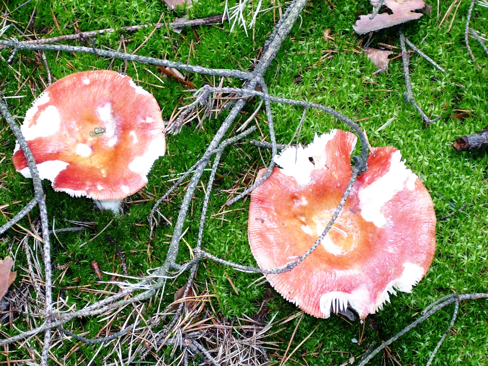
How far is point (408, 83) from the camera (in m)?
1.111
